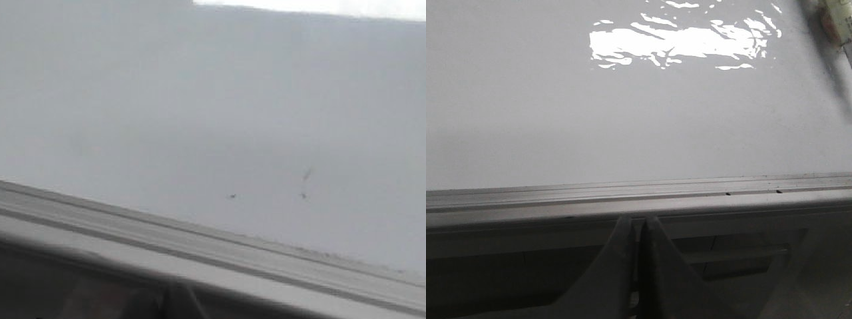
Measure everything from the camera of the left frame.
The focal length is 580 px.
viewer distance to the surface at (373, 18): 21.0 cm
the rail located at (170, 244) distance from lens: 21.8 cm
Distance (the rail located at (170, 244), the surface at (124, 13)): 8.8 cm
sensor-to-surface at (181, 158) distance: 20.5 cm
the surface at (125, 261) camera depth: 23.4 cm
